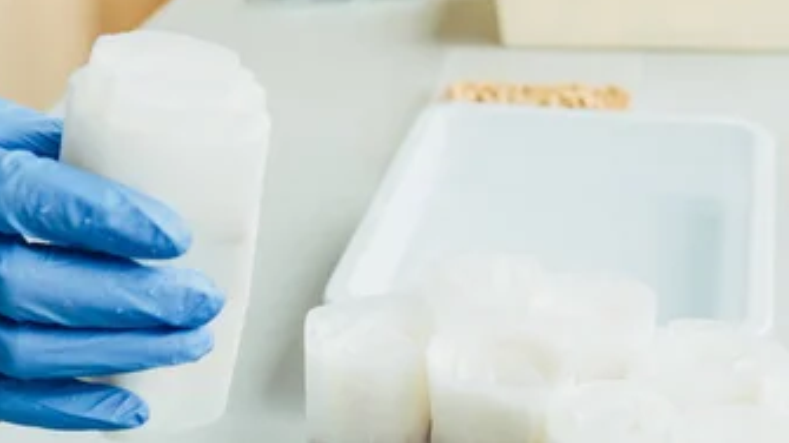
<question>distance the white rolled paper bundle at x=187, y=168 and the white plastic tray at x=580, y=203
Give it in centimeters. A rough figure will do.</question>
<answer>~49 cm.</answer>
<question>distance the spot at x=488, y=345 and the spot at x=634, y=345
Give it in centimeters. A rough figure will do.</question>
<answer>~5 cm.</answer>
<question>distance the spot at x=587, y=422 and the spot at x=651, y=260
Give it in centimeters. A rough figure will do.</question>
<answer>~41 cm.</answer>
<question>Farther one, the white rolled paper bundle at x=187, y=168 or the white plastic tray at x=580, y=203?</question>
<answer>The white plastic tray.</answer>
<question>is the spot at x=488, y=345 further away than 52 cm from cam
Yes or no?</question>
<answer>Yes.</answer>
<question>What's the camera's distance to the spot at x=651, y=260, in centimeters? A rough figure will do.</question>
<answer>~119 cm.</answer>
